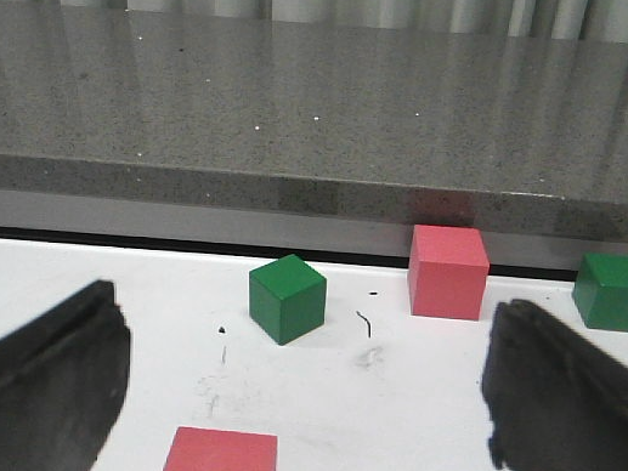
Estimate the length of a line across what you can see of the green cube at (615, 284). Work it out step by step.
Physical span ~ 6.6 cm
Edge pixels: (610, 329), (619, 256)
Span in pixels = sqrt((619 - 610)**2 + (329 - 256)**2) = 74 px
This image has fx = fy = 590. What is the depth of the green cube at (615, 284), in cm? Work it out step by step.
Distance = focal length * physical span / span in pixels = 590 * 6.6 / 74 = 52.6 cm
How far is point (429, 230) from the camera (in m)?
0.550
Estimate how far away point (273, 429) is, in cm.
42.3
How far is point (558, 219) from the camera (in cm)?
56.0
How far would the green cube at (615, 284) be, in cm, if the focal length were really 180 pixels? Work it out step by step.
Distance = focal length * physical span / span in pixels = 180 * 6.6 / 74 = 16.1 cm
